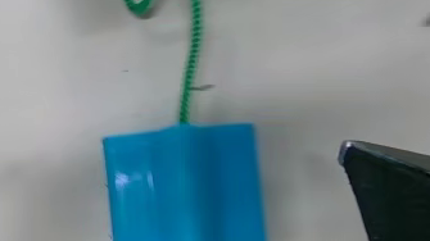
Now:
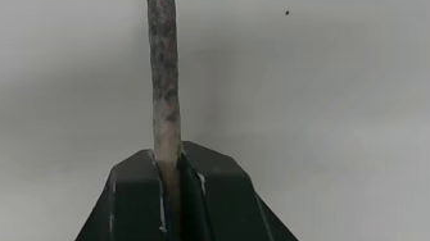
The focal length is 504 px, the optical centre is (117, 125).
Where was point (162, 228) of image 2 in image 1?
on the gripper
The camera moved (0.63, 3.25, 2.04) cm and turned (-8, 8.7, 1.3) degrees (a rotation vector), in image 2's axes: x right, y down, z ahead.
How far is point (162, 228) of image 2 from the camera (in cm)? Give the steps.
Same point in image 1: it moves with the camera, so can't triangulate
Depth by eye ≈ 6.9 cm
